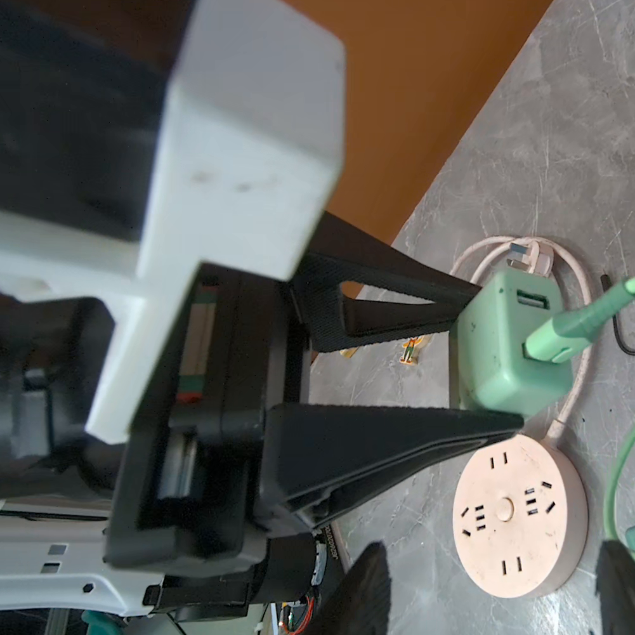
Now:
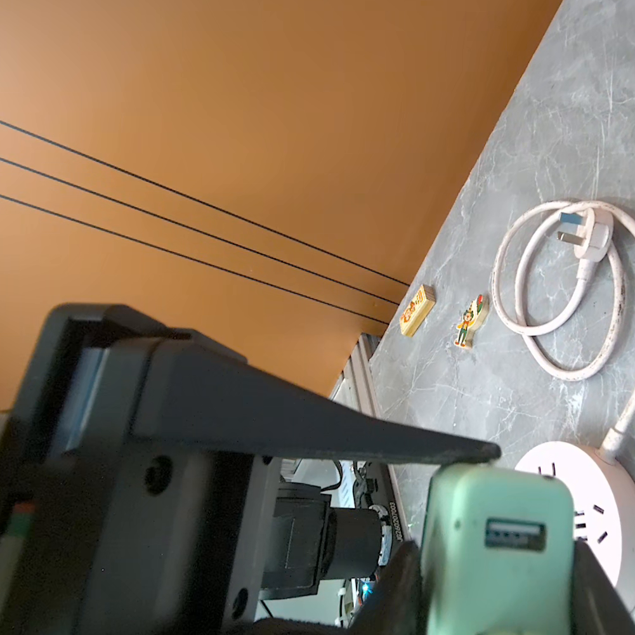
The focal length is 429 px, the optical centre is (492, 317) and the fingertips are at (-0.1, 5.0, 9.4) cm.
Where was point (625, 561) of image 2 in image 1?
[569, 525]
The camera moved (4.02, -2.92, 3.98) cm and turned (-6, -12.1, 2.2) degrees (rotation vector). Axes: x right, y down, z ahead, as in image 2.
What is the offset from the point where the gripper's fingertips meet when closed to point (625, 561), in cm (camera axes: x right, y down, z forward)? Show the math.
In image 1: (569, 525)
Lens distortion: small
With the camera's turn undone = (569, 525) rotated by (6, 12.1, -2.2) degrees = (669, 478)
Parallax in y = 478 − 561 = -83 px
Pixels from centre = 478 − 317 = 161 px
Depth = (focal length × move down − pixels from centre × move ahead) ÷ parallax = (429 × (-2.92) − 161 × 3.98) ÷ (-83) = (-1252.68 − 640.78) ÷ (-83) = -1893.46 ÷ (-83) = 22.8 cm
Right of the camera ≈ 7.1 cm
Down from the camera ≈ 12.2 cm
From the fingertips = (right, down, depth) − fingertips = (7.1, 12.2, 22.8) − (-0.1, 5.0, 9.4) = (7.2, 7.2, 13.4) cm
Between the fingers? no
